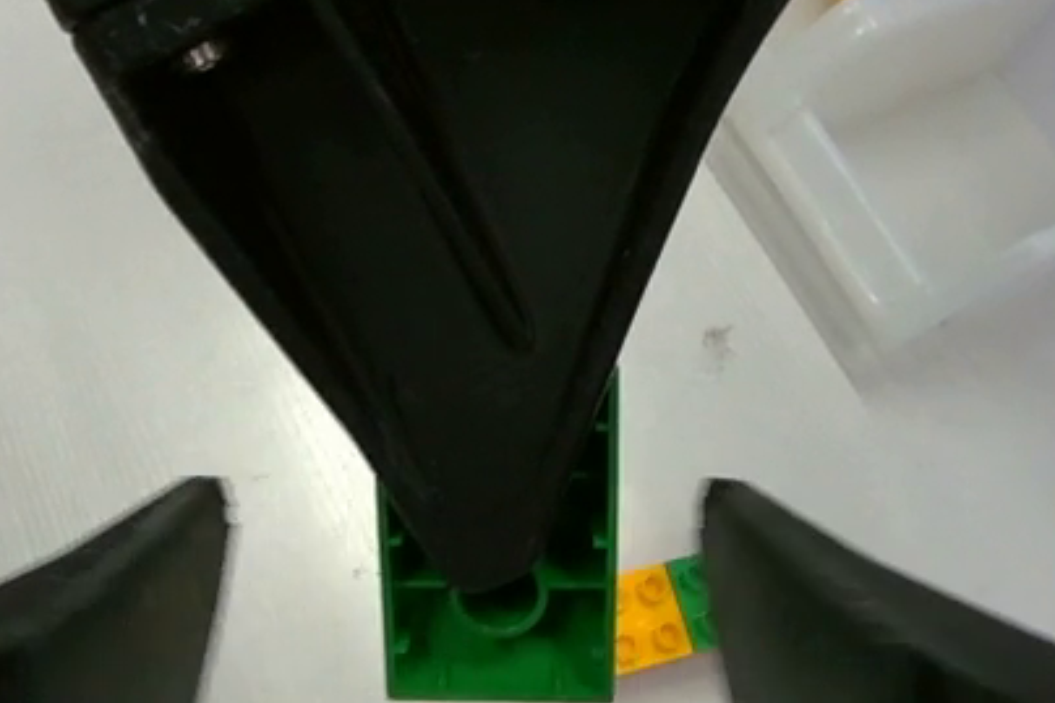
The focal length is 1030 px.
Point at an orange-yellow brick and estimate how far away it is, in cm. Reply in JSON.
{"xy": [651, 615], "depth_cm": 34.1}
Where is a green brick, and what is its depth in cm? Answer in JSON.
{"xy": [534, 636], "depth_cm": 15.4}
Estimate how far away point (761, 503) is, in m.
0.129
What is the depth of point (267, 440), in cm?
38.3
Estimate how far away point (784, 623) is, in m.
0.110
